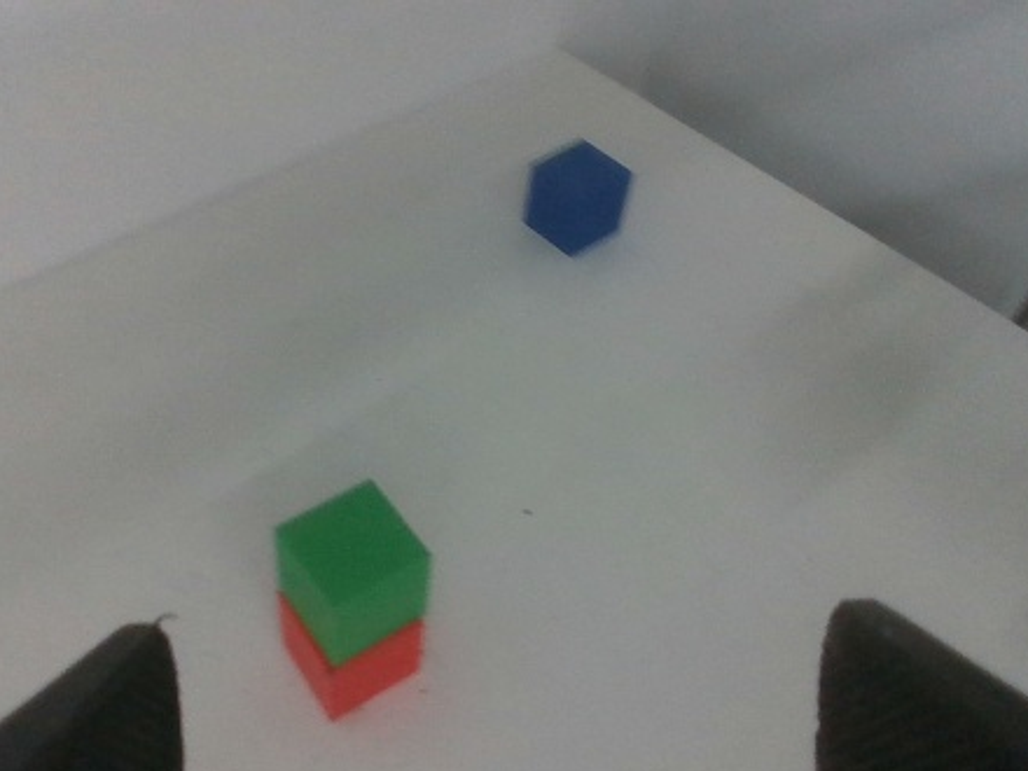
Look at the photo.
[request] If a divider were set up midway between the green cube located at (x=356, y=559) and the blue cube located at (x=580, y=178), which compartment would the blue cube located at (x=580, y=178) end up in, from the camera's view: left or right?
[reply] Right.
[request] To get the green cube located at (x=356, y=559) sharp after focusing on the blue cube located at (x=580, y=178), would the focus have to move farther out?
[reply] No.
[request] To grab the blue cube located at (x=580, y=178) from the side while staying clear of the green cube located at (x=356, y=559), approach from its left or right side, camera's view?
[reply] Right.
